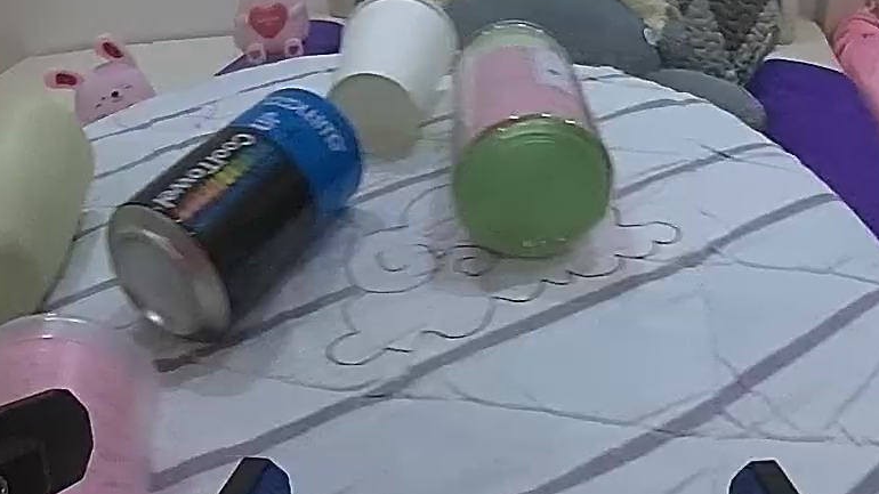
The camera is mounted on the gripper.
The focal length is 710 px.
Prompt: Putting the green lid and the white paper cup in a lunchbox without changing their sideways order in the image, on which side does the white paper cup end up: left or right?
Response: Left.

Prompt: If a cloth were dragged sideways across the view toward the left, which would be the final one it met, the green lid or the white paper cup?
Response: The white paper cup.

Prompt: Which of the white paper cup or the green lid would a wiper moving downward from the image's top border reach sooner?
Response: The white paper cup.

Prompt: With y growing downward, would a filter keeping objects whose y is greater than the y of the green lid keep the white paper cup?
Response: No.

